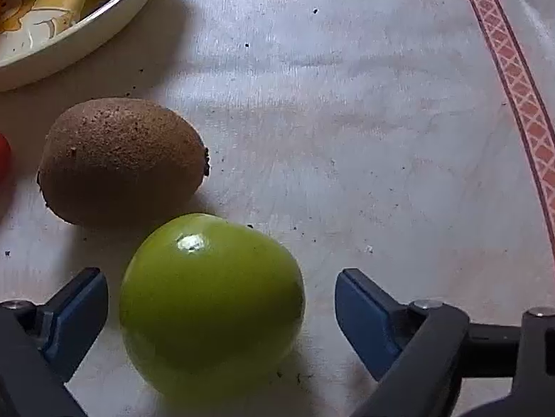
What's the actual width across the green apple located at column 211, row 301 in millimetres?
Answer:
45
